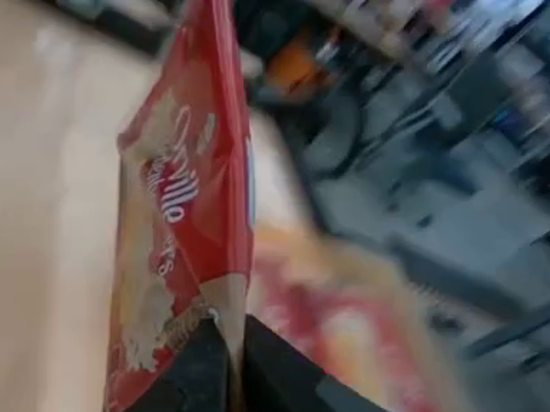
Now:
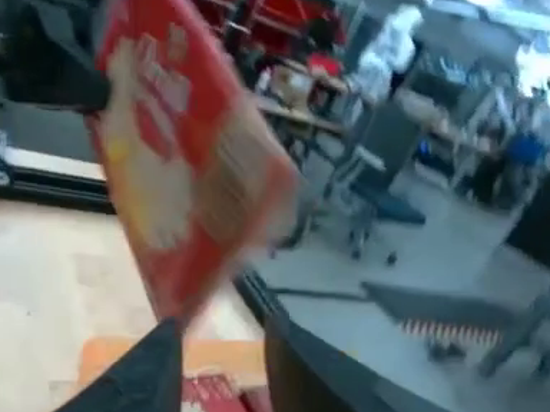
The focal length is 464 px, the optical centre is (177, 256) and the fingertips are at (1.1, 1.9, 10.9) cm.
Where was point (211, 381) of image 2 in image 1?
[272, 262]
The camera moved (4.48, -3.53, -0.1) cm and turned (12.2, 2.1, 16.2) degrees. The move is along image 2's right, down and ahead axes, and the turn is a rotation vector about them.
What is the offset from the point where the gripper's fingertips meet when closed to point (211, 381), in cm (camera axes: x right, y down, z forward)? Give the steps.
Match in image 1: (272, 262)
Lens distortion: small
With the camera's turn undone = (272, 262) rotated by (-12.2, -2.1, -16.2) degrees = (268, 336)
Parallax in x = 268 - 211 = 57 px
Pixels from centre = 268 - 177 = 91 px
Depth = (focal length · move right - pixels from centre · move ahead) / parallax = (464 · 4.48 - 91 · (-0.1)) / 57 = (2078.72 - (-9.1)) / 57 = 2087.82 / 57 = 36.6 cm
Right of the camera = (x - centre x) · depth / focal length = (211 - 177) · 36.6 / 464 = 2.7 cm
Down from the camera = (y - centre y) · depth / focal length = (381 - 256) · 36.6 / 464 = 9.9 cm
Offset = (right, down, depth) - fingertips = (2.7, 9.9, 36.6) - (1.1, 1.9, 10.9) = (1.6, 8.0, 25.7) cm
Between the fingers? no
